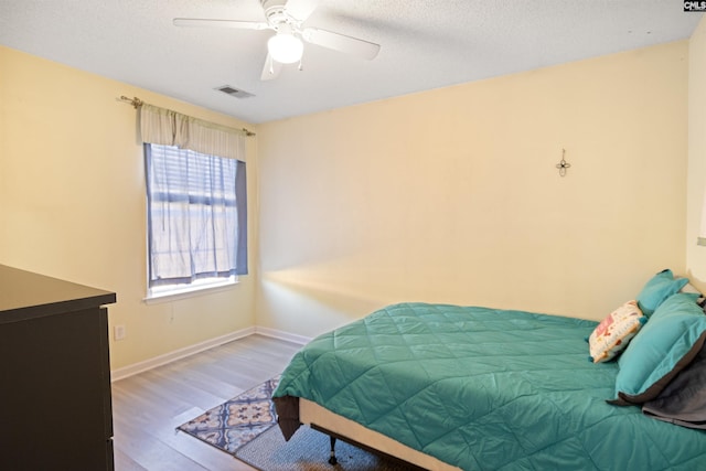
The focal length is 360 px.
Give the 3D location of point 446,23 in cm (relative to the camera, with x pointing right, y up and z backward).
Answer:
(53, 120, -203)

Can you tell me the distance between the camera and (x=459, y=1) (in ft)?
6.00

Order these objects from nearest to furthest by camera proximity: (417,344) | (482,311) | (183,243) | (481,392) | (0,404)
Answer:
(0,404)
(481,392)
(417,344)
(482,311)
(183,243)

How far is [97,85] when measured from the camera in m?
2.78

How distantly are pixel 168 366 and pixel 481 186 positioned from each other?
10.2 feet

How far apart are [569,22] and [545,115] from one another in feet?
2.27

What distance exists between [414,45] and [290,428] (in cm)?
241

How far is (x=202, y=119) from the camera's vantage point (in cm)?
352

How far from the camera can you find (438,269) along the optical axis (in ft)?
10.1

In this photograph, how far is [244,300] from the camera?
161 inches

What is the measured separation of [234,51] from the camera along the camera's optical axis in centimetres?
236

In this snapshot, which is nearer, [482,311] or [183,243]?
[482,311]

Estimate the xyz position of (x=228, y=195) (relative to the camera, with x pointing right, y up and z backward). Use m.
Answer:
(-1.33, 0.43, -3.85)

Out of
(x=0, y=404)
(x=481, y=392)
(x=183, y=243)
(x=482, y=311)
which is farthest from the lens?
(x=183, y=243)

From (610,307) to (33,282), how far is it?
3004 millimetres

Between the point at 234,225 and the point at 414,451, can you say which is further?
the point at 234,225

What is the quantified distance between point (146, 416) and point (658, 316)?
2955 millimetres

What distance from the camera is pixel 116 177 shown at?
294 cm

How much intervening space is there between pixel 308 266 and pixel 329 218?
570 millimetres

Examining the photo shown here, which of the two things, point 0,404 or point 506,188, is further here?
point 506,188

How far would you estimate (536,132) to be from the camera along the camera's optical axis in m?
2.64

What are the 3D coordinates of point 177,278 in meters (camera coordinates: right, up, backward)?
(-1.65, -0.40, -3.35)

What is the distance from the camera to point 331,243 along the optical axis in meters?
3.62
